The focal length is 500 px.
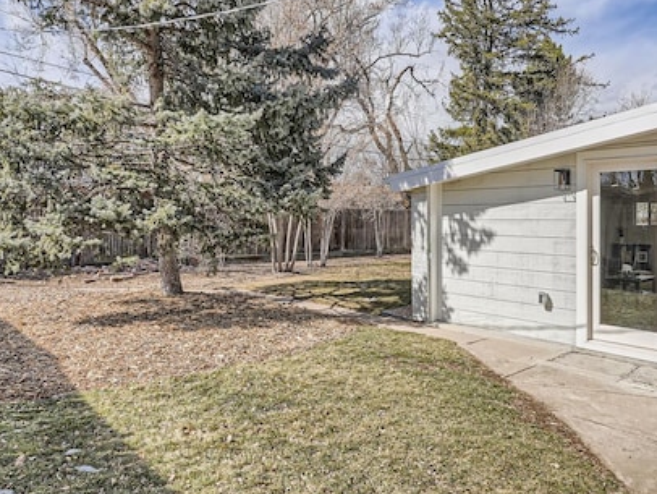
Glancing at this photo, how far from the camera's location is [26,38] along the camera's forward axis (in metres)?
11.6

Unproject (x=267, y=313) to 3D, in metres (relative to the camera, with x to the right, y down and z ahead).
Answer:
(-0.85, 0.93, 7.22)

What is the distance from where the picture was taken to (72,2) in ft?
22.7

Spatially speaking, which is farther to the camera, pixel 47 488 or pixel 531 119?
pixel 531 119

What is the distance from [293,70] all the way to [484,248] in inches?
141

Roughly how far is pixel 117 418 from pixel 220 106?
13.7 feet

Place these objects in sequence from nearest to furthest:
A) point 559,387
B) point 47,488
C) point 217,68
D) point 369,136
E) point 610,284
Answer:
point 47,488
point 559,387
point 610,284
point 217,68
point 369,136

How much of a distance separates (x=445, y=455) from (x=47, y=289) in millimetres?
8870

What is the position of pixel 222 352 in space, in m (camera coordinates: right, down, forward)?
(-1.07, 1.07, 5.23)

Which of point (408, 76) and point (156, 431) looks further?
point (408, 76)

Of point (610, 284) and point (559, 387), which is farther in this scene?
point (610, 284)

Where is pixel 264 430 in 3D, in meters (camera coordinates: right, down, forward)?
(-0.41, 1.20, 3.38)

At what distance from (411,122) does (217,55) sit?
11.2m

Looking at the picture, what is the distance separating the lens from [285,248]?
13.2m

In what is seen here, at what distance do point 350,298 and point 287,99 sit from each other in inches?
157

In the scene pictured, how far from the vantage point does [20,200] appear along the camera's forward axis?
5.90 metres

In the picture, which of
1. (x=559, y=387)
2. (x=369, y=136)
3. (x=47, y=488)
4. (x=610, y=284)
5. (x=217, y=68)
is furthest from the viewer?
(x=369, y=136)

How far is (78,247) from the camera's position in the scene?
5814 millimetres

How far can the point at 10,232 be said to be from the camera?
576 cm

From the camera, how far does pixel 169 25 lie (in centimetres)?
630

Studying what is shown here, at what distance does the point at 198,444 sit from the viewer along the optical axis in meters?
3.20

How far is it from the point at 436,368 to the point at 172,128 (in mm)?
3904

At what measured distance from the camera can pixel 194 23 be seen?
641 cm
